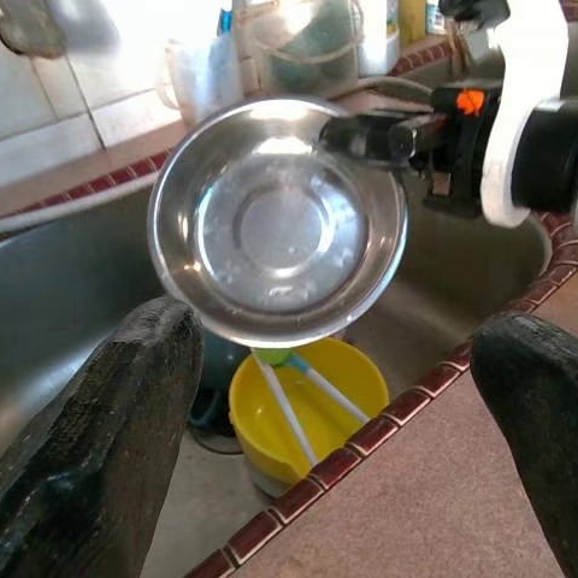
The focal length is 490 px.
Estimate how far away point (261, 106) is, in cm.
27.3
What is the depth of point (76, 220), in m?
0.395
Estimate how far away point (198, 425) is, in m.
0.387
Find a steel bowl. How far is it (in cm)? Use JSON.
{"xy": [277, 235], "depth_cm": 29.1}
